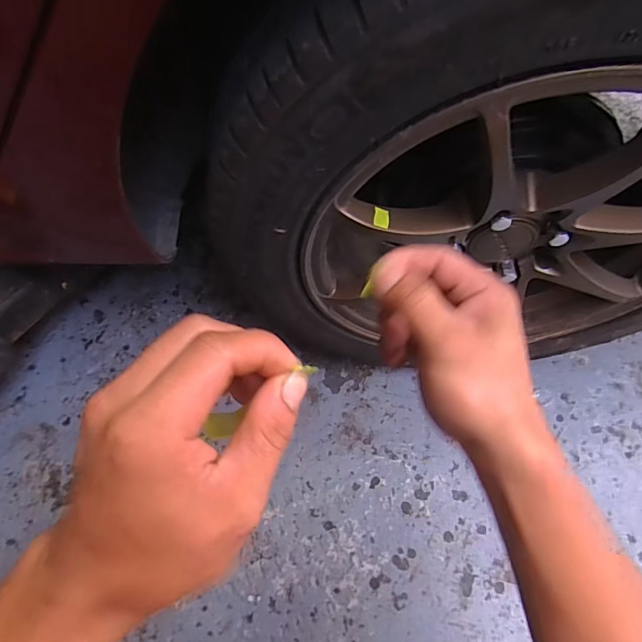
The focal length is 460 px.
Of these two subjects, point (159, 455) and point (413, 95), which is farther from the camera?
point (413, 95)

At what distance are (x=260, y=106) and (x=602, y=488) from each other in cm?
65.8

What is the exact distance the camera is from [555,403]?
0.687 m

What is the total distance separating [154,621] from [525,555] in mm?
493

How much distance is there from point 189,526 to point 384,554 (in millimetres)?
503

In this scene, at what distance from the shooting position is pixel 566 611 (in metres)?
0.251

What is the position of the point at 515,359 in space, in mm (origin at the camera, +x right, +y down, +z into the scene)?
(103, 20, 242)

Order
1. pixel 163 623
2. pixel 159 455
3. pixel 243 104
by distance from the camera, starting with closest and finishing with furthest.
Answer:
pixel 159 455, pixel 243 104, pixel 163 623

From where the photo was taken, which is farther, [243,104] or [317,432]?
[317,432]

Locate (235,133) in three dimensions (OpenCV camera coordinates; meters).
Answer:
(-0.062, -0.137, 0.332)

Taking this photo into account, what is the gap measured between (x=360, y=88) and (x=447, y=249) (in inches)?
4.44

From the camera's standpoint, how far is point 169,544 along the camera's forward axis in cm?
16.6

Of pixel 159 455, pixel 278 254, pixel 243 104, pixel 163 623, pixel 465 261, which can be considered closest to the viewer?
pixel 159 455

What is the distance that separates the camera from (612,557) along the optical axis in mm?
246

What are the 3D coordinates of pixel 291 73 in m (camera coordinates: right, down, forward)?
(-0.018, -0.156, 0.288)

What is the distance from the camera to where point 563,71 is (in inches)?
11.00

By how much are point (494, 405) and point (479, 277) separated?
0.072 m

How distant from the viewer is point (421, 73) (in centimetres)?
27.3

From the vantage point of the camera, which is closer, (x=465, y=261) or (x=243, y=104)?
(x=465, y=261)

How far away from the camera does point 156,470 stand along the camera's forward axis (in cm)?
15.6

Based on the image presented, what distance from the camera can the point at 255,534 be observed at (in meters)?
0.604

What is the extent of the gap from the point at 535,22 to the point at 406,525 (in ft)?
1.863

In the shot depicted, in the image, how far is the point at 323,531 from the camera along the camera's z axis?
1.987ft
